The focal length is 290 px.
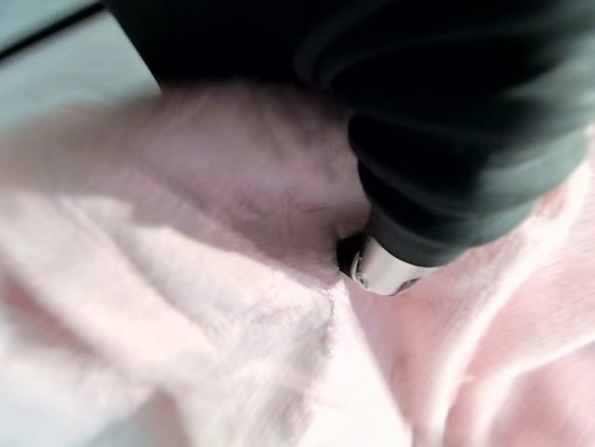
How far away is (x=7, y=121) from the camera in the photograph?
0.585 feet

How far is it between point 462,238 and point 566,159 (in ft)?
0.093

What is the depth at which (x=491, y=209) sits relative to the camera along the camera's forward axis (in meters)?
0.070

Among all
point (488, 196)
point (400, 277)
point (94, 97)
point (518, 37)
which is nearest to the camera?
point (518, 37)

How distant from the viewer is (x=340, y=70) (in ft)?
0.206

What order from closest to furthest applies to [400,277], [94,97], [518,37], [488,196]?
1. [518,37]
2. [488,196]
3. [400,277]
4. [94,97]

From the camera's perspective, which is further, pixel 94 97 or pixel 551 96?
pixel 94 97

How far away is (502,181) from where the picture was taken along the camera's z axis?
6.3cm

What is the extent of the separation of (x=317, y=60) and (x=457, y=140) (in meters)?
0.034

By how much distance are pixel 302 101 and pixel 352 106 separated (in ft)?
0.163

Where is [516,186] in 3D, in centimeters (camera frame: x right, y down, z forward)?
(4.8, -1.2, 6.6)

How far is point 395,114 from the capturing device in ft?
0.200

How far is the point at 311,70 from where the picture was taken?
0.223 ft

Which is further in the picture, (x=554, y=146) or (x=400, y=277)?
(x=400, y=277)

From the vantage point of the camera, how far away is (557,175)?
6.9 centimetres

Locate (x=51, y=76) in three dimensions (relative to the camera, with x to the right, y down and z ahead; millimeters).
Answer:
(-151, -97, 173)

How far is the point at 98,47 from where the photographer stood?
0.168m

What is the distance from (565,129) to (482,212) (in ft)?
0.077

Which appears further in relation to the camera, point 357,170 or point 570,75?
point 357,170

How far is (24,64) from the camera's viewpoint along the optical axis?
17.1cm

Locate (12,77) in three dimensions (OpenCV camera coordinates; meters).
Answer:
(-0.176, -0.098, 0.173)

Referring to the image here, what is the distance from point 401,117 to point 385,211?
0.030 metres

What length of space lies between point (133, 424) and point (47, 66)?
0.207 m
